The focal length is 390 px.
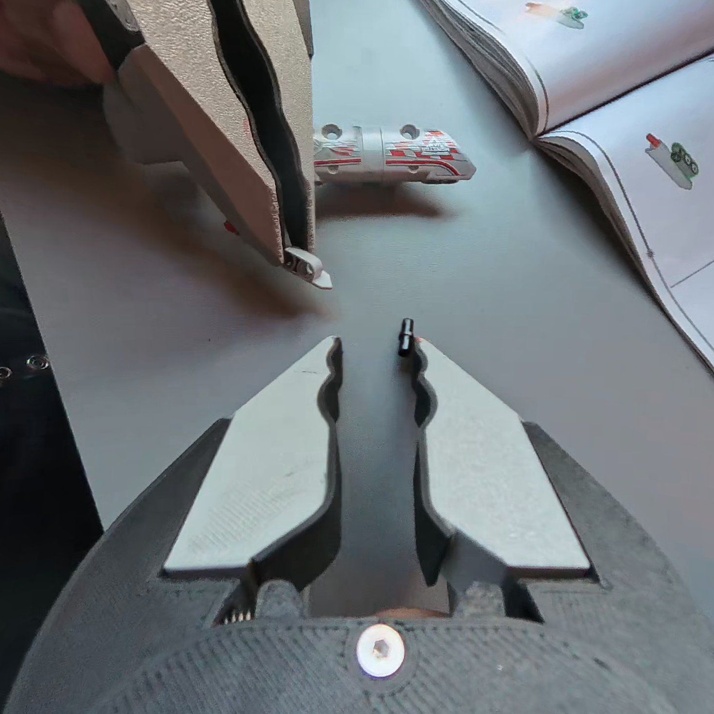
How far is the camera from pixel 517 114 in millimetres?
188

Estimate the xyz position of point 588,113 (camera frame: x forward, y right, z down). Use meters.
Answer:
(0.188, 0.111, -0.115)

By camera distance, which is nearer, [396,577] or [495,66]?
[396,577]

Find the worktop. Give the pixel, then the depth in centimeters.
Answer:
(494, 316), 16.1 centimeters

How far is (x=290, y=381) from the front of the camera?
0.358 feet

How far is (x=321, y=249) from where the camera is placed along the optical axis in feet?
0.553

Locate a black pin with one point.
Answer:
[404, 338]

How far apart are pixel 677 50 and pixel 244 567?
0.282 metres

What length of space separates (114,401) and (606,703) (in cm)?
16.0

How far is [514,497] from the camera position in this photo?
7.2cm

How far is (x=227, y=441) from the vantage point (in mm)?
89

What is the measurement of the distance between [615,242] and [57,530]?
311 mm

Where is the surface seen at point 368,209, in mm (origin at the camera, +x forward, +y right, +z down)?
(175, 6, -63)

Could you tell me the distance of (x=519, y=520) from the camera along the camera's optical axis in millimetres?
68

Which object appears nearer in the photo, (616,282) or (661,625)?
(661,625)

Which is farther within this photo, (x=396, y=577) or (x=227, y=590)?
(x=396, y=577)

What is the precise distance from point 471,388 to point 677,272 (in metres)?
0.132

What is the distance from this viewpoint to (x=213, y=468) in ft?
0.268

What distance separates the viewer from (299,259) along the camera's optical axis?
145mm
